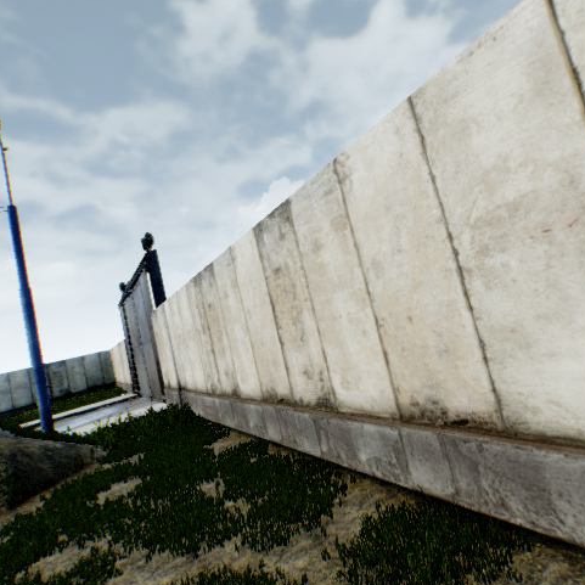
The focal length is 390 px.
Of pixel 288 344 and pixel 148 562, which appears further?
pixel 288 344

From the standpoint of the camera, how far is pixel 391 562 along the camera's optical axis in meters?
3.16

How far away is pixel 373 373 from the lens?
4.36 metres

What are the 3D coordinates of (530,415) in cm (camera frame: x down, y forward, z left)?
(91, 280, -179)

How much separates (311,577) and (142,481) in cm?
476

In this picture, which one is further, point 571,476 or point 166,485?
point 166,485

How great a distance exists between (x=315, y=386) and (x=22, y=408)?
1397 inches

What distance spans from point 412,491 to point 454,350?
199cm

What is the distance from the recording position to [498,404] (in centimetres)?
303

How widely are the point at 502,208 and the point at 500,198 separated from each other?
74 mm

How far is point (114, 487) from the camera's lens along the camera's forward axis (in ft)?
25.2

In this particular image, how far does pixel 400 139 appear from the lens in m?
3.40

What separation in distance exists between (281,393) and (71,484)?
4791mm

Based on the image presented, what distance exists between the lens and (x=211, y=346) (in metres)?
9.65

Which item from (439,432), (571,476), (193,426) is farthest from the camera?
(193,426)

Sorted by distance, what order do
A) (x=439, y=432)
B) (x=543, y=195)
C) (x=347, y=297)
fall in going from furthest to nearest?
(x=347, y=297) → (x=439, y=432) → (x=543, y=195)

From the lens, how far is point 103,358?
36.0 m

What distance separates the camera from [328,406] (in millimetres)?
5338

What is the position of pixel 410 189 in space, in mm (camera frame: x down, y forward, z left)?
(-948, 3411, -1085)

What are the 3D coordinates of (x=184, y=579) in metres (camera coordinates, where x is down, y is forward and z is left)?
(2.74, 4.03, 1.01)

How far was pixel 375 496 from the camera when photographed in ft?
14.7

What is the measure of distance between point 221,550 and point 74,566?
1954mm
